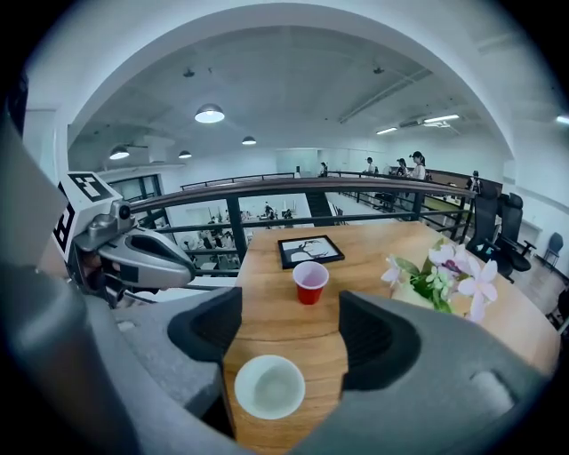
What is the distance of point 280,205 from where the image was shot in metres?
5.164

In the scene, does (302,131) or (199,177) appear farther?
(199,177)

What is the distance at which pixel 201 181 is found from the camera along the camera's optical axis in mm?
5404

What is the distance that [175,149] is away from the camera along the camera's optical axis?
3.993 metres

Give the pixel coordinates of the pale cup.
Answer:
[269,387]

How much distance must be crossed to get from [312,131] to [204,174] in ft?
16.214

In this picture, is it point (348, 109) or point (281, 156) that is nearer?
point (348, 109)

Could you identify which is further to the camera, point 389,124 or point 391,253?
point 389,124

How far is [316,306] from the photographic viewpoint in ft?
0.886

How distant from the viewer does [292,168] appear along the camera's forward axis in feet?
18.717

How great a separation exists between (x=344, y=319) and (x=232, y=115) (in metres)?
5.586

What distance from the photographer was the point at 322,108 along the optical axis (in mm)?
3728

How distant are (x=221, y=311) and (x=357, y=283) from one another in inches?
14.15

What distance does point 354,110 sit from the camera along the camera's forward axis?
3565 mm

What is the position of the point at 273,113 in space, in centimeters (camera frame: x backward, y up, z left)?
(-390.4, 388.2, 51.1)

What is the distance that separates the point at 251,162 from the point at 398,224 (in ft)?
18.769

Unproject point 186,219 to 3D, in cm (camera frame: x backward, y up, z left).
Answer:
(-508.2, 22.1, 447.1)

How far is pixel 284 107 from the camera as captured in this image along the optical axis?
3.632 m
